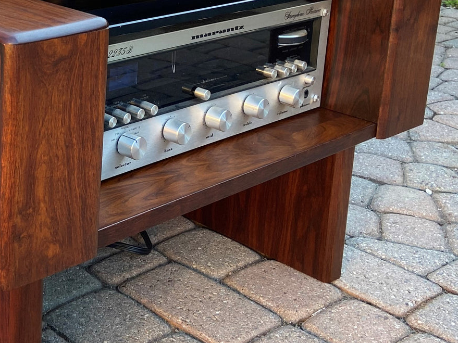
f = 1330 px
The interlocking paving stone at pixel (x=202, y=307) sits 1.79 m from the camera.
